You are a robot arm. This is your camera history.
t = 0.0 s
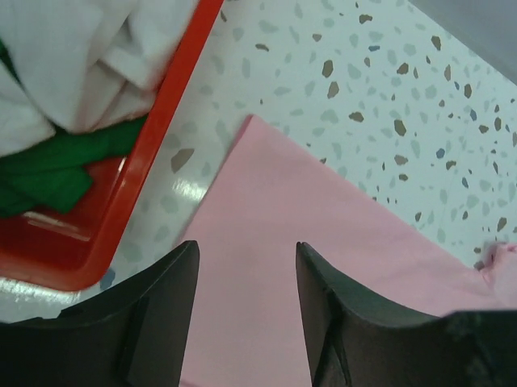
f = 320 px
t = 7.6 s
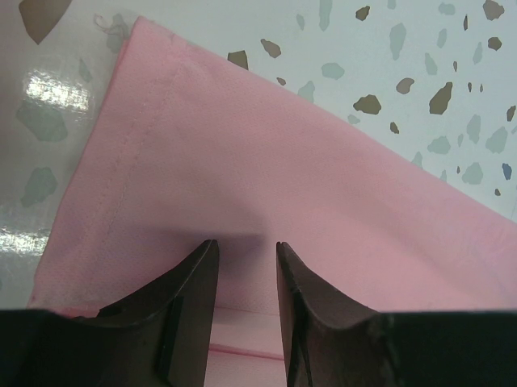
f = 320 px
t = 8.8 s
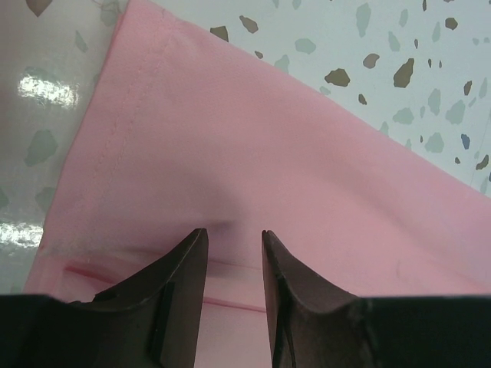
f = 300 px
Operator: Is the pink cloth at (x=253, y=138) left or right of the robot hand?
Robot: right
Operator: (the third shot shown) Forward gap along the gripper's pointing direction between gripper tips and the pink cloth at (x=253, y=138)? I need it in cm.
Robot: 5.1
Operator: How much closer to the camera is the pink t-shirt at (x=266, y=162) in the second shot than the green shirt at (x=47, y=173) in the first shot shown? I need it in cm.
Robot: 5.8
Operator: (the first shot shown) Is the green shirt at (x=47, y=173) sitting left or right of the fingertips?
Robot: left
